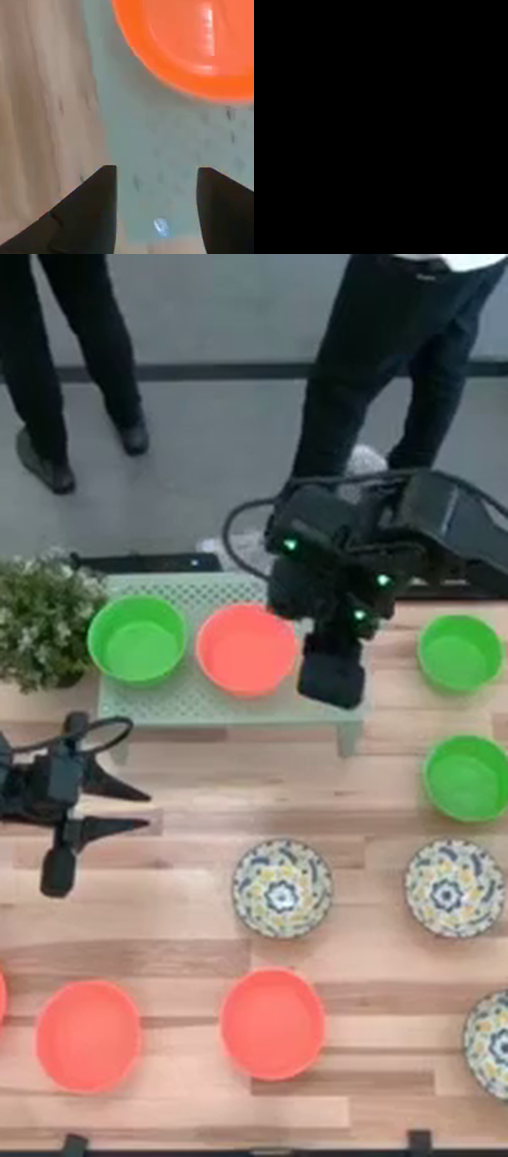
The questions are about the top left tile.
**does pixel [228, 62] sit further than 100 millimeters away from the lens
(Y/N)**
Y.

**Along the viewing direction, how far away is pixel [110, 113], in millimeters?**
Looks like 231 millimeters.

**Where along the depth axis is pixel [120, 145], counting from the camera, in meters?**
0.23 meters.

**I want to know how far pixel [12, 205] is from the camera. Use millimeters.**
Roughly 374 millimeters from the viewpoint.

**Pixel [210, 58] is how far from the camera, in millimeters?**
220 millimeters or so.

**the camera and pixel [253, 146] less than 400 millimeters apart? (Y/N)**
Y.

